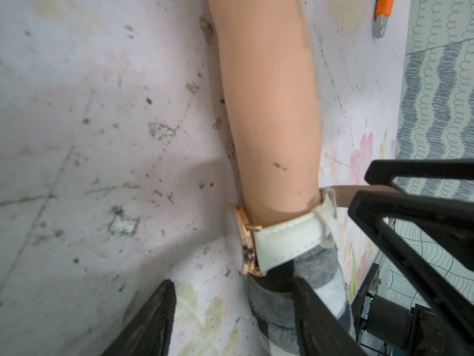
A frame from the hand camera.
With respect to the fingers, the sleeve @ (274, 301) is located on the right.
